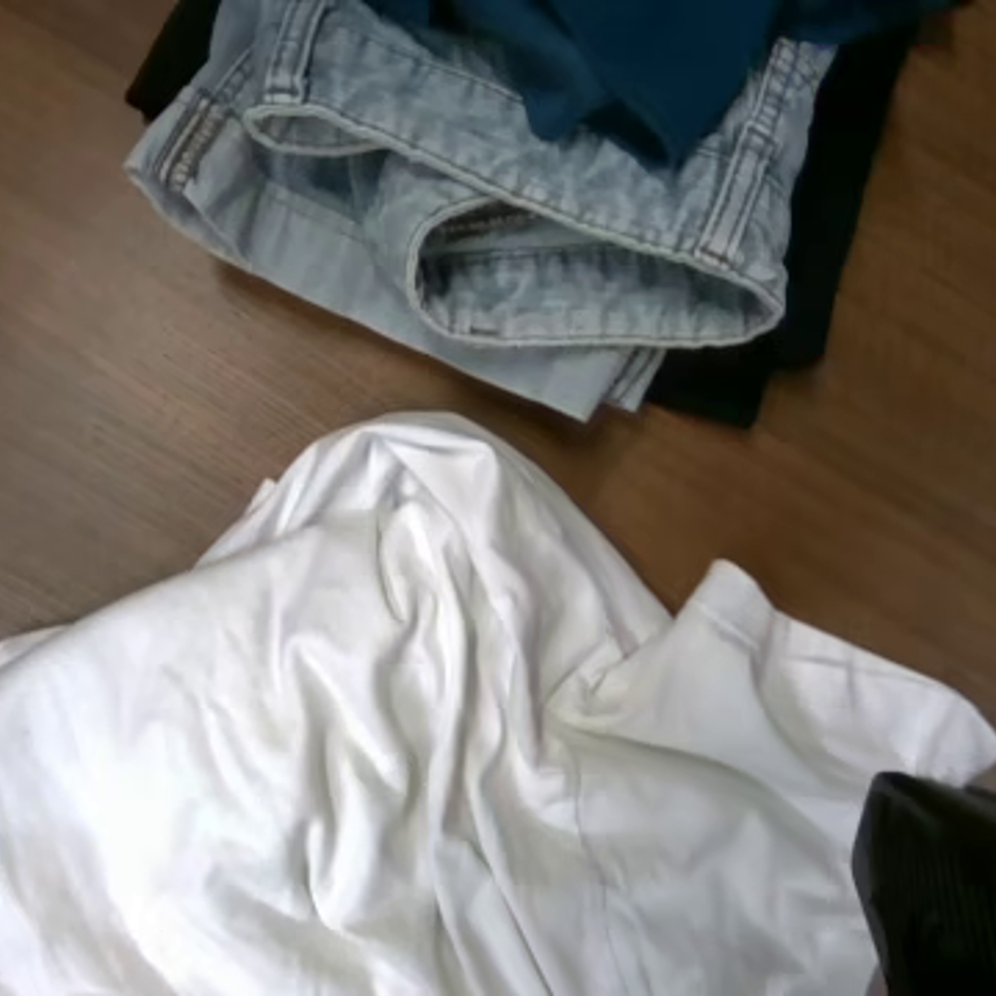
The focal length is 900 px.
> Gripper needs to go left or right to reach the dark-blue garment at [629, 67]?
Easy: right.
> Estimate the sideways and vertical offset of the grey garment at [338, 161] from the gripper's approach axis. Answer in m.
Shift 0.032 m to the left and 0.040 m up.
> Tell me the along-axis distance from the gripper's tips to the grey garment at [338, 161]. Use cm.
Looks like 26.7 cm.
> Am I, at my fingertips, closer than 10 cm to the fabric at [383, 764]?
No
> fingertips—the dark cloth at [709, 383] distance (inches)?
Estimated at 11.6 in.
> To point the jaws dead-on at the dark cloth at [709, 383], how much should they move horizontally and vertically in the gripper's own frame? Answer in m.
The in-plane displacement from the gripper axis to the dark cloth at [709, 383] amounts to 0.110 m to the right and 0.042 m down.
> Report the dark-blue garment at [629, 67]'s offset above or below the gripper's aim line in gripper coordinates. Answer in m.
Shift 0.071 m up.
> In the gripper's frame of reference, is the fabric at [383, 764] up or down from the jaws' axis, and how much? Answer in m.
For the arm to point straight at the fabric at [383, 764], its up/down shift in the gripper frame is 0.145 m down.
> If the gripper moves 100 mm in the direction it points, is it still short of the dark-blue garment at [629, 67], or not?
Yes
